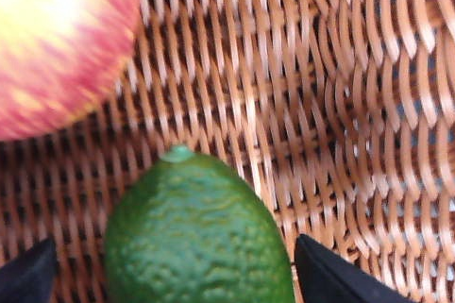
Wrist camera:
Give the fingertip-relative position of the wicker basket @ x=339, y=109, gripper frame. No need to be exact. Right: 6 centimeters; up: 3 centimeters; forward: 4 centimeters
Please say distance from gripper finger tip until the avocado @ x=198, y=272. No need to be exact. 2 centimeters
